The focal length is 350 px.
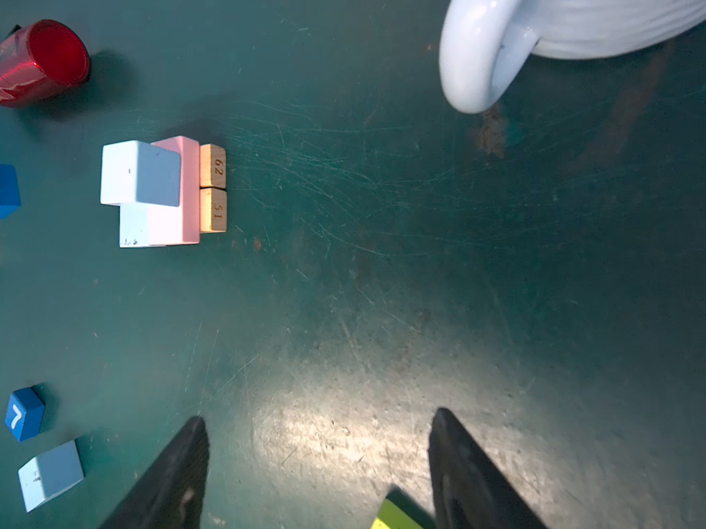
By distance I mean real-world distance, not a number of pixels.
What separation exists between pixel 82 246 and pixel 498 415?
1.050 feet

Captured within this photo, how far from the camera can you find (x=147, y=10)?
0.241 m

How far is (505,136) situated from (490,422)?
116 millimetres

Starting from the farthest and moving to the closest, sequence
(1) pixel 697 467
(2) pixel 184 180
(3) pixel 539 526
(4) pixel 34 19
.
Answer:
1. (4) pixel 34 19
2. (2) pixel 184 180
3. (1) pixel 697 467
4. (3) pixel 539 526

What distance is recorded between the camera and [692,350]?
14.3cm

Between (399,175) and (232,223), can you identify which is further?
(232,223)

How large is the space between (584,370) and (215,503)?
0.216 meters

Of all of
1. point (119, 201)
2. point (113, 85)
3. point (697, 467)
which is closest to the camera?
point (697, 467)

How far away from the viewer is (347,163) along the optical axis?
0.615ft

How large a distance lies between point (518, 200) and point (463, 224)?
2.3 cm

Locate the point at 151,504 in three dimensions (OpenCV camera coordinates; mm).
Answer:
(-35, 39, 61)

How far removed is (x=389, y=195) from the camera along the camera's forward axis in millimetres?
180

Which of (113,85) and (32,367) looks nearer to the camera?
(113,85)

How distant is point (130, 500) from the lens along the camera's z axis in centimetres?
6.1

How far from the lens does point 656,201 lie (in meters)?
0.144

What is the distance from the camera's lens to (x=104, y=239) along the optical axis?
26.4 centimetres

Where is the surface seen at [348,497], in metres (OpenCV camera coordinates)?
(-0.004, 0.111, 0.193)

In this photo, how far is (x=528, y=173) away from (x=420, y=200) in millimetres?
45

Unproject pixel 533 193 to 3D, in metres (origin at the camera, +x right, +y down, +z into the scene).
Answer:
(0.075, -0.029, 0.158)

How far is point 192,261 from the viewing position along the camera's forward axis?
230mm

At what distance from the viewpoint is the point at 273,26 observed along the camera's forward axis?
0.201m

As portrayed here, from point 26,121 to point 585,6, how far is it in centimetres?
44.9
